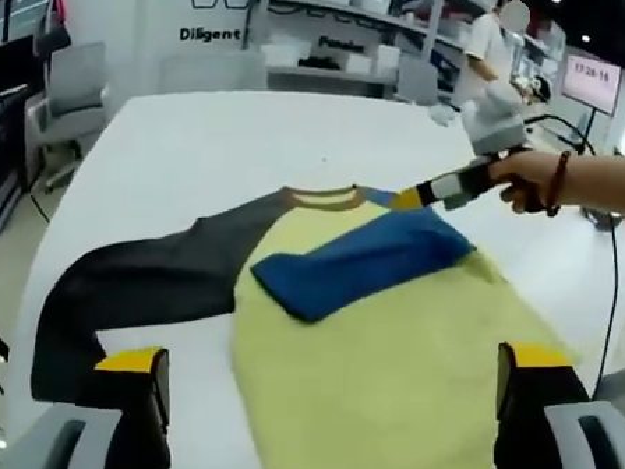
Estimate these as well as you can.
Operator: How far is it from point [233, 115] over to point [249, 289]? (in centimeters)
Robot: 58.2 cm
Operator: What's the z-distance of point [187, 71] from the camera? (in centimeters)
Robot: 90.9 cm
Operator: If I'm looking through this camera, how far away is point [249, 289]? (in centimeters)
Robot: 29.4 cm
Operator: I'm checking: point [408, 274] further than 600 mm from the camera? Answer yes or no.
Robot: no
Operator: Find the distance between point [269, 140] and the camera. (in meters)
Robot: 0.609 m
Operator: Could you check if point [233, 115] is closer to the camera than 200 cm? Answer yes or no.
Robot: yes
